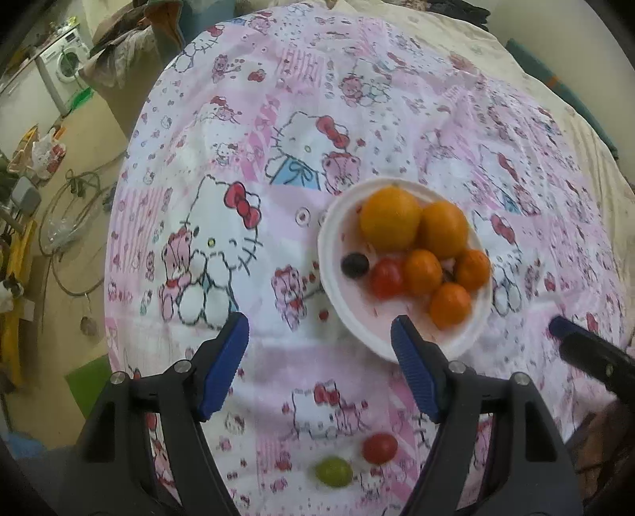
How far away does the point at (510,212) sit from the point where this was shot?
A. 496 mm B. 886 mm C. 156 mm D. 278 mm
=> D
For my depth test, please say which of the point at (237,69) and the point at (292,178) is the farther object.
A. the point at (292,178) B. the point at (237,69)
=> B
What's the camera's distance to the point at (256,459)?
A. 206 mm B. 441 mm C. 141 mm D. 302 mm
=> C
